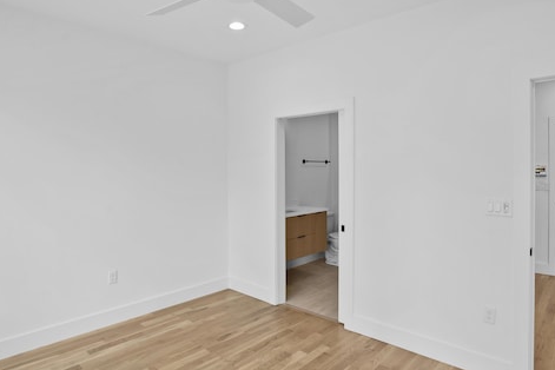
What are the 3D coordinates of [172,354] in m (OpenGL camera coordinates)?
(-0.84, -1.35, -2.90)

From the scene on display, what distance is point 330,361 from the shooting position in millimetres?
2770

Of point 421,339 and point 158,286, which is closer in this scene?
point 421,339

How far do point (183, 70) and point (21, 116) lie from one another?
1638 millimetres

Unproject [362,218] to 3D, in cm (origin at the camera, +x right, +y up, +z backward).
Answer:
(76, -30, -318)

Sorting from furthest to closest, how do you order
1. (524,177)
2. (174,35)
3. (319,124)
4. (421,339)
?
(319,124)
(174,35)
(421,339)
(524,177)

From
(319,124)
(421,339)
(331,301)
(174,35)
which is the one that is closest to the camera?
(421,339)

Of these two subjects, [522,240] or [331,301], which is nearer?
[522,240]

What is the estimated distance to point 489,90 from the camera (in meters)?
2.46

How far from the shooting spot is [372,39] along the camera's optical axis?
302 cm

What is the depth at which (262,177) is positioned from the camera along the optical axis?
4.03 m

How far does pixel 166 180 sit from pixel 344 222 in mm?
1943

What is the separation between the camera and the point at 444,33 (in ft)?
8.66

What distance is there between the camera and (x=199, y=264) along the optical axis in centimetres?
417

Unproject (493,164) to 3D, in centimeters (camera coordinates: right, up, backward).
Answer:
(151, 15, -247)

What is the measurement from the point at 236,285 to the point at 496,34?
3.62 metres

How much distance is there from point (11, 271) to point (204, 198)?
192 cm

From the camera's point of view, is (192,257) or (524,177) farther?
(192,257)

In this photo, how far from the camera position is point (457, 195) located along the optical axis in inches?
104

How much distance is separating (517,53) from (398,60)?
2.73 ft

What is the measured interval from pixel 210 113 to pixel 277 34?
1324mm

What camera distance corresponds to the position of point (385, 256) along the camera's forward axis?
10.0 ft

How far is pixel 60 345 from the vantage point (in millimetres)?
3036
